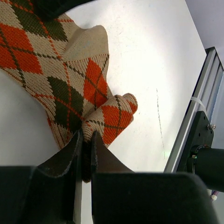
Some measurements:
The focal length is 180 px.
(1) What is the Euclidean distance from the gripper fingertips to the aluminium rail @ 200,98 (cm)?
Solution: 29.3
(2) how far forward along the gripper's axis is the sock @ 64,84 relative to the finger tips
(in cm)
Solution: 3.1
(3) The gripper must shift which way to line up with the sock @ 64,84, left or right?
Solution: left
